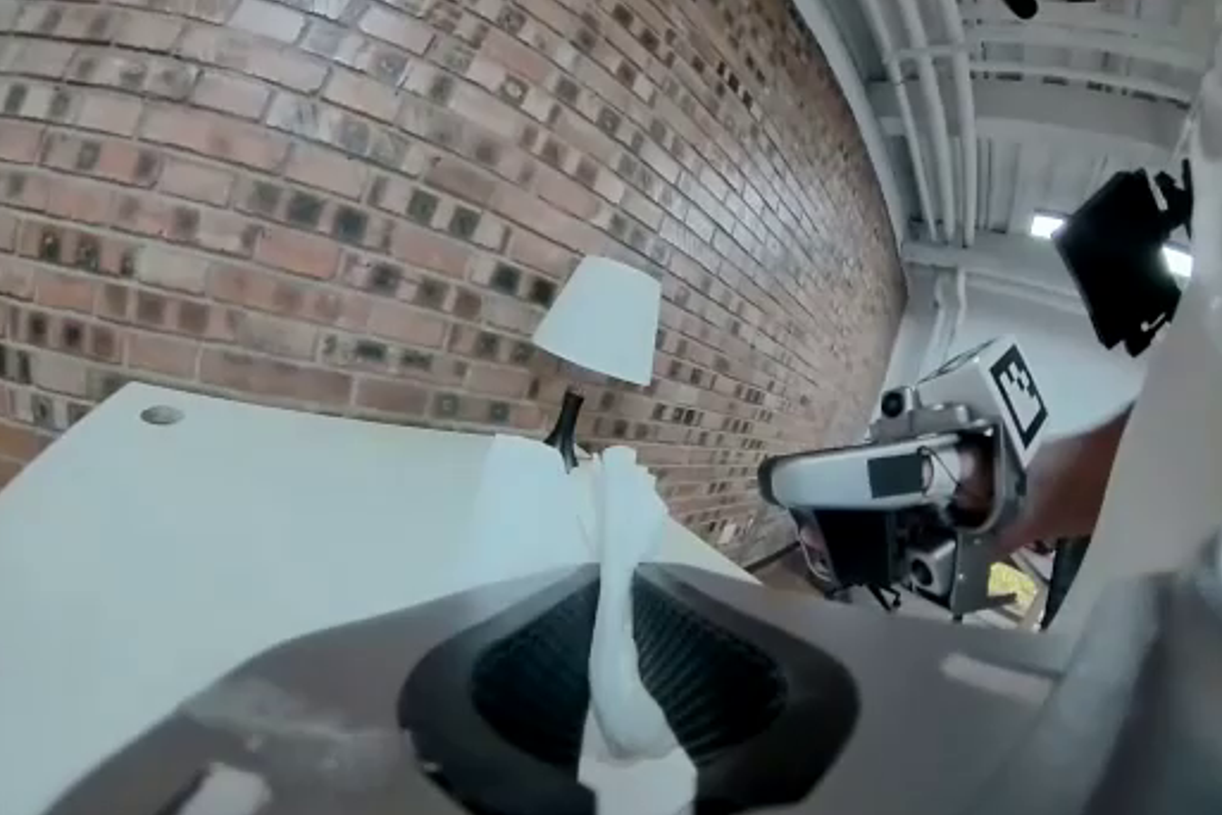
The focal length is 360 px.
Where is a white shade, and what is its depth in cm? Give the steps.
Position in the image: (603, 318)
Endpoints: (588, 367), (628, 267)
Apparent size = √((628 − 588)² + (367 − 267)²) = 108 px
Physical size ≈ 16.9 cm
Distance = focal length × physical size / apparent size = 360 × 16.9 / 108 = 56.3 cm
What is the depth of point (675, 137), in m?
0.727
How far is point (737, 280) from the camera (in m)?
1.007
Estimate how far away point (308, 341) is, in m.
0.443
